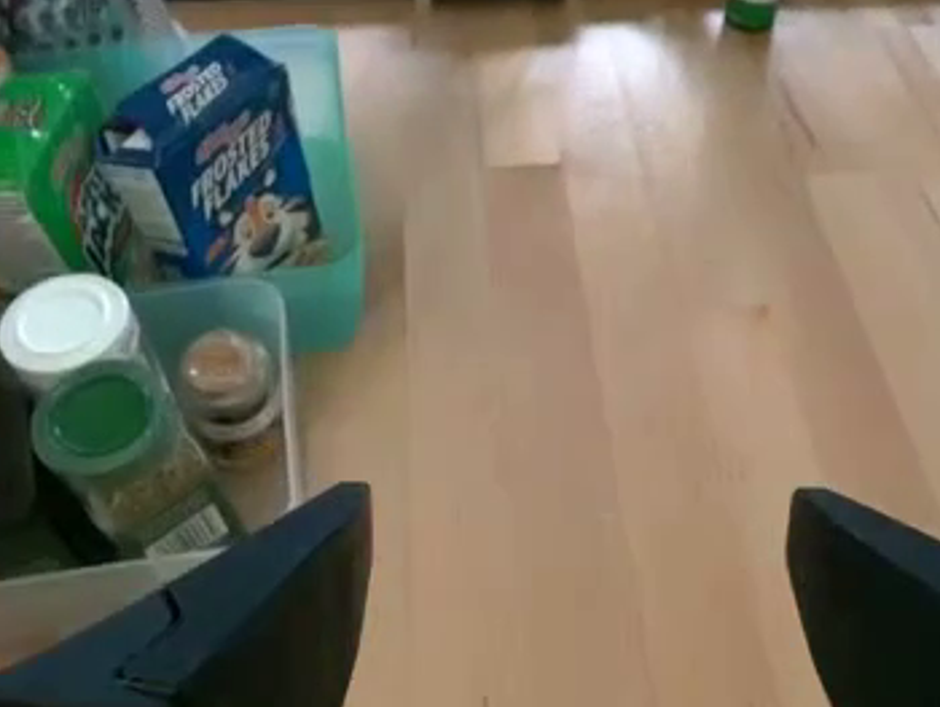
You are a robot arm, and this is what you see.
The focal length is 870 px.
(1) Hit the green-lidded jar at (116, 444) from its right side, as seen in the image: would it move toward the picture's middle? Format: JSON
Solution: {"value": "no"}
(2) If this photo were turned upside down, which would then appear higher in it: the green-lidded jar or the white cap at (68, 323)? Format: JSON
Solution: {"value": "the green-lidded jar"}
